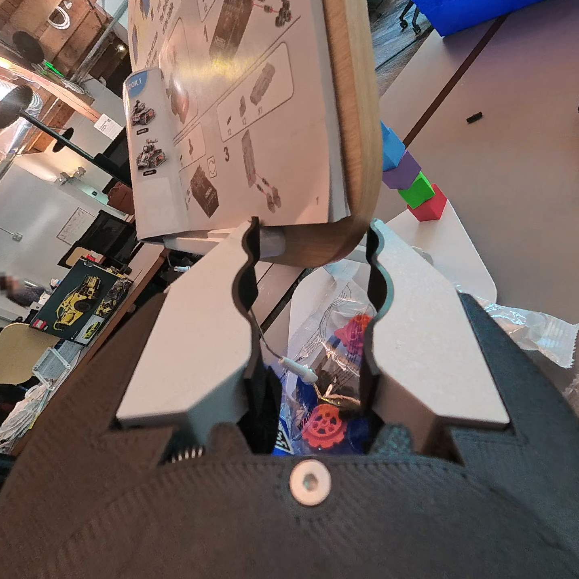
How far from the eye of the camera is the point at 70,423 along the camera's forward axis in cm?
6.7

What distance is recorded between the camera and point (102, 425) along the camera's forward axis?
66 mm

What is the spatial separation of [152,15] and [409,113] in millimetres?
353

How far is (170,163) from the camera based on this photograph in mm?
262

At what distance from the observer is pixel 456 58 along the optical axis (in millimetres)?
426

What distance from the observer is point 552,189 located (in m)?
0.234

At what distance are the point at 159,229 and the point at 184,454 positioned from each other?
0.788 feet

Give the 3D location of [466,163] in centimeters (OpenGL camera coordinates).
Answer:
(18.7, 13.4, -31.6)

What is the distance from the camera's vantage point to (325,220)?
0.112 meters

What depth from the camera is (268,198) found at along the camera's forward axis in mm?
143

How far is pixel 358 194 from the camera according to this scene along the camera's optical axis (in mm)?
106

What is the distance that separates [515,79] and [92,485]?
1.525 feet

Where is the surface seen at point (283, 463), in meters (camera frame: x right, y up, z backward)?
(-0.001, -0.027, -0.055)

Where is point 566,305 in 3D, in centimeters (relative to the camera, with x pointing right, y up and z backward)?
(17.7, -0.9, -19.6)

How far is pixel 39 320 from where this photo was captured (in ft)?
5.376

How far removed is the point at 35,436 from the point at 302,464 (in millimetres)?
49
